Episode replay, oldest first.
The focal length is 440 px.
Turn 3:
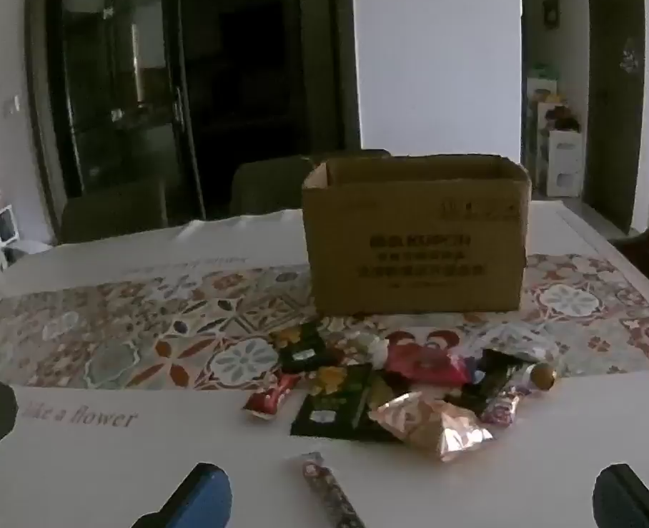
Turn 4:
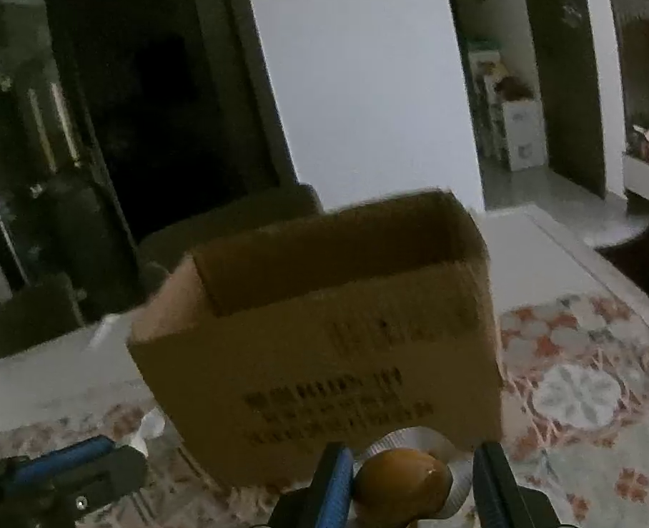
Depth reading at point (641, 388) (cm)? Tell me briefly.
Somewhere near 27.2 cm.
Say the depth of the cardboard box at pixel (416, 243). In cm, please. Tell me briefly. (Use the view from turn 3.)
I'd say 44.3 cm.
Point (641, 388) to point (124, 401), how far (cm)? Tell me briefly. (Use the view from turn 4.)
They're about 56.5 cm apart.
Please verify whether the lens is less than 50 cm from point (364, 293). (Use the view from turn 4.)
Yes.
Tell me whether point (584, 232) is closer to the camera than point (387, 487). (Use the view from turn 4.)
No.
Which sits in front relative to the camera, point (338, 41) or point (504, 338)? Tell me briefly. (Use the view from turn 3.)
Point (504, 338) is closer.
